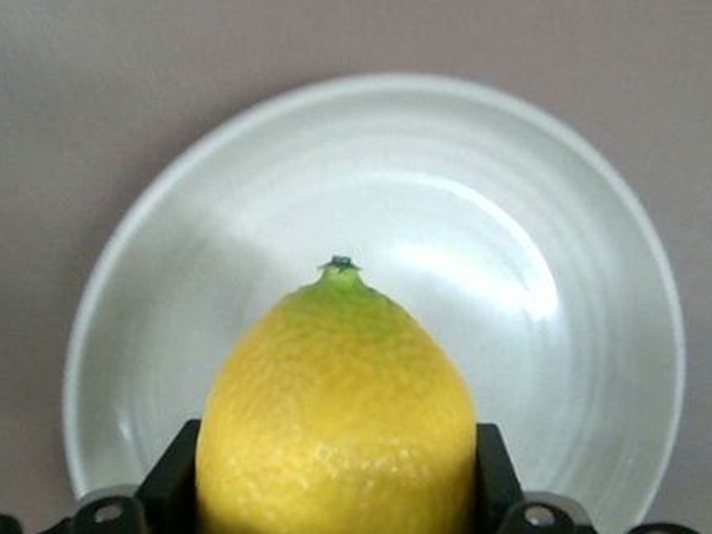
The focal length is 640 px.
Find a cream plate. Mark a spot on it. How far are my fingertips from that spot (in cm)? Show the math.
Where the fingertips would meet: at (341, 470), depth: about 16.4 cm
Cream plate: at (478, 212), depth: about 21.6 cm
Ahead = object depth - fingertip depth = 21.6 - 16.4 = 5.2 cm
Right of the fingertips: about 4.3 cm
Down from the fingertips: about -6.8 cm
Straight-line distance = sqrt(ahead^2 + right^2 + down^2) = sqrt(5.2^2 + 4.3^2 + (-6.8)^2) = 9.6 cm
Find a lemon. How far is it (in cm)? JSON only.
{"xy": [337, 437], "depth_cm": 11.4}
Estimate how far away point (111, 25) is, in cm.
19.6
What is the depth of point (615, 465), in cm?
23.3
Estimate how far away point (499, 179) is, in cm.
21.3
